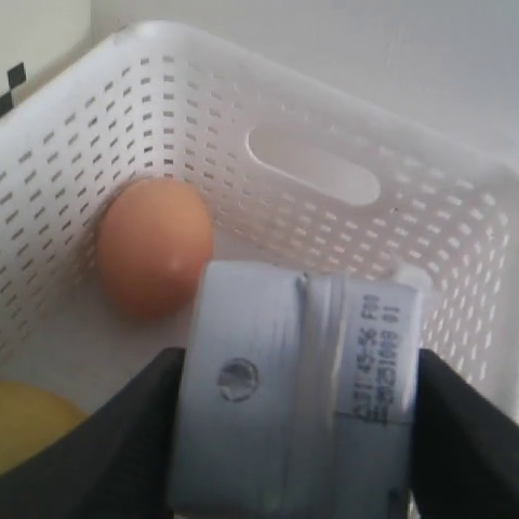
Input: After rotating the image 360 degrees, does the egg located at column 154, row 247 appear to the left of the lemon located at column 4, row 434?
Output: No.
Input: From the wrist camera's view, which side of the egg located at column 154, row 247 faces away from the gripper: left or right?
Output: Left.
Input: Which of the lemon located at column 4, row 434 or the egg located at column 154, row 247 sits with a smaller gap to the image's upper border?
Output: The egg.
